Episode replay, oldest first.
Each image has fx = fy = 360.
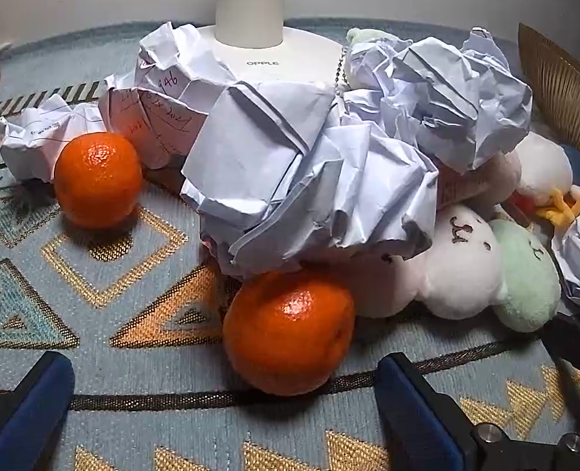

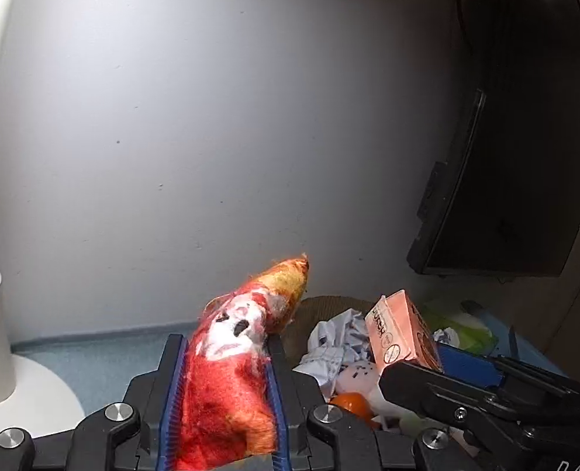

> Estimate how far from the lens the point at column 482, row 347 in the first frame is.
About 6.7 inches.
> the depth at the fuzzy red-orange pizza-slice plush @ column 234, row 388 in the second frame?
About 3.5 inches.
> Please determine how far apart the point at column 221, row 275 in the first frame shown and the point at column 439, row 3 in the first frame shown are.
About 18.9 inches.
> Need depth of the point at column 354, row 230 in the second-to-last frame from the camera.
About 4.3 inches.
